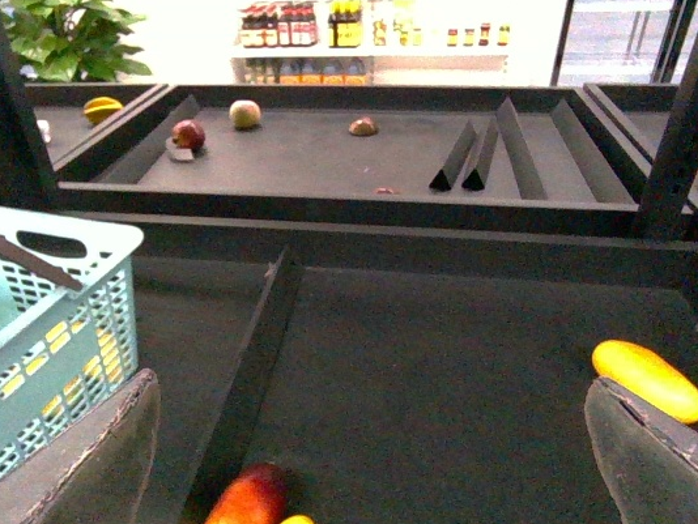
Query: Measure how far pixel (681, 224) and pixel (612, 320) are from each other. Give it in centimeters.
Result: 22.6
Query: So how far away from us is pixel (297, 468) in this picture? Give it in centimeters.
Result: 53.6
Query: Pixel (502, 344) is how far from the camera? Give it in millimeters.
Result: 698
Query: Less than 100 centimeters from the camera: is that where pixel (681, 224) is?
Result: Yep.
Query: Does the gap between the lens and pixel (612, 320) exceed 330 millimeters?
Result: Yep.
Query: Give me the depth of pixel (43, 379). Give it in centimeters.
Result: 46.6
